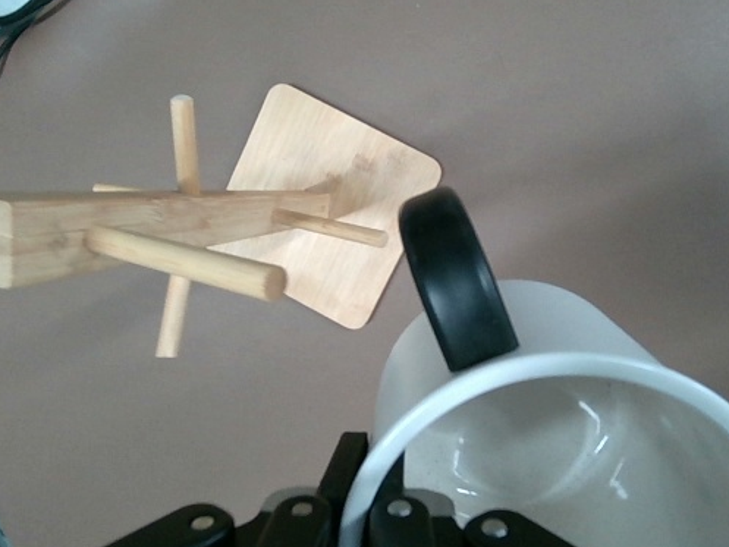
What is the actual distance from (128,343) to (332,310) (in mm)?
208

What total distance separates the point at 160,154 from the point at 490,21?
1.002ft

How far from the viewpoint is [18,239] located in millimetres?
167

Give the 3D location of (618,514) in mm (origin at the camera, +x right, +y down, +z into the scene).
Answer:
(79, 75, 170)

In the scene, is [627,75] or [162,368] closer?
[627,75]

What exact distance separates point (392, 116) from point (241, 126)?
0.433ft

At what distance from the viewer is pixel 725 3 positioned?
40.2 cm

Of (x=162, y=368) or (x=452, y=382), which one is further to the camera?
(x=162, y=368)

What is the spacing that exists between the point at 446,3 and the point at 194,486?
0.491 metres

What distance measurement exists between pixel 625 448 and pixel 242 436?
42.2 cm

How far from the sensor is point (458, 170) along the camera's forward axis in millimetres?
462

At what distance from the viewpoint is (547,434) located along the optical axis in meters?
0.191

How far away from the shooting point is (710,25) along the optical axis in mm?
406

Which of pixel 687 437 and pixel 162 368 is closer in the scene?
pixel 687 437

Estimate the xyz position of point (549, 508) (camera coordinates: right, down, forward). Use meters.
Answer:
(0.063, 0.080, 0.188)

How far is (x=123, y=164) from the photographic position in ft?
1.727

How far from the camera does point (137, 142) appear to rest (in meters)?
0.520

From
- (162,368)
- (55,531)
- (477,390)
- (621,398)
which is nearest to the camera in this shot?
(477,390)

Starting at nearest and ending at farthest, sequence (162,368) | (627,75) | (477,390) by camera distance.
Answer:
(477,390)
(627,75)
(162,368)

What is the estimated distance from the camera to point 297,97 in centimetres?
47.2

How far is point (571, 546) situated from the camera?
0.339 ft

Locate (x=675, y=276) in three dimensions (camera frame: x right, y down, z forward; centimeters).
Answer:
(24.9, 0.2, 43.7)

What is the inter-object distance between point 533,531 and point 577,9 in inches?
16.82
